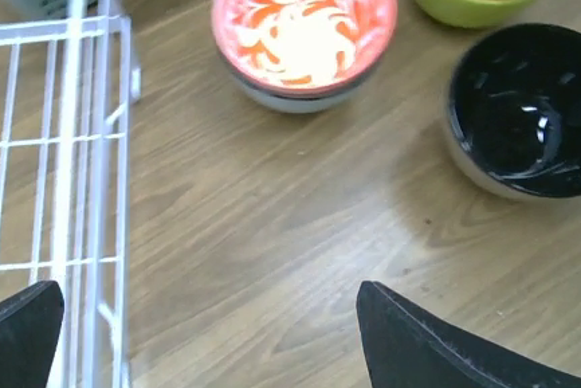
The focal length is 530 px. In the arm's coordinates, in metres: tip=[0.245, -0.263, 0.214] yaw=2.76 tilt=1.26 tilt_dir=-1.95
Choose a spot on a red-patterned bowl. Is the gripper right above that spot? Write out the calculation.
Red-patterned bowl: pixel (305, 7)
Spot straight below the gripper: (229, 377)
Gap right in the image ≈ 0.057 m
Gap up in the image ≈ 0.251 m
Image right, in the arm's axes = (cos(yaw), sin(yaw)) = (cos(2.76), sin(2.76)) = (-0.928, 0.372)
Image up, in the arm's axes = (-sin(yaw), cos(yaw)) = (-0.372, -0.928)
Move = gap right * image right + gap up * image up = 0.057 * (-0.928, 0.372) + 0.251 * (-0.372, -0.928) = (-0.146, -0.212) m
New position = tip + move = (0.245, -0.263) + (-0.146, -0.212) = (0.099, -0.475) m
Length of the move = sqrt((-0.146)^2 + (-0.212)^2) = 0.257 m
Lined up (within 0.02 m)? 0.257 >= 0.02, so no
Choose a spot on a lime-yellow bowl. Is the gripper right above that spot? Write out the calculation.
Lime-yellow bowl: pixel (448, 7)
Spot straight below the gripper: (229, 377)
Gap right in the image ≈ 0.159 m
Gap up in the image ≈ 0.246 m
Image right, in the arm's axes = (cos(yaw), sin(yaw)) = (cos(2.76), sin(2.76)) = (-0.928, 0.372)
Image up, in the arm's axes = (-sin(yaw), cos(yaw)) = (-0.372, -0.928)
Move = gap right * image right + gap up * image up = 0.159 * (-0.928, 0.372) + 0.246 * (-0.372, -0.928) = (-0.239, -0.169) m
New position = tip + move = (0.245, -0.263) + (-0.239, -0.169) = (0.006, -0.432) m
Length of the move = sqrt((-0.239)^2 + (-0.169)^2) = 0.293 m
Lined up (within 0.02 m)? 0.293 >= 0.02, so no
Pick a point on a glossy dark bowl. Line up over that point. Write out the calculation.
Glossy dark bowl: pixel (523, 75)
Spot straight below the gripper: (229, 377)
Gap right in the image ≈ 0.199 m
Gap up in the image ≈ 0.186 m
Image right, in the arm's axes = (cos(yaw), sin(yaw)) = (cos(2.76), sin(2.76)) = (-0.928, 0.372)
Image up, in the arm's axes = (-sin(yaw), cos(yaw)) = (-0.372, -0.928)
Move = gap right * image right + gap up * image up = 0.199 * (-0.928, 0.372) + 0.186 * (-0.372, -0.928) = (-0.254, -0.099) m
New position = tip + move = (0.245, -0.263) + (-0.254, -0.099) = (-0.009, -0.362) m
Length of the move = sqrt((-0.254)^2 + (-0.099)^2) = 0.273 m
Lined up before moving (within 0.02 m)? 0.273 >= 0.02, so no
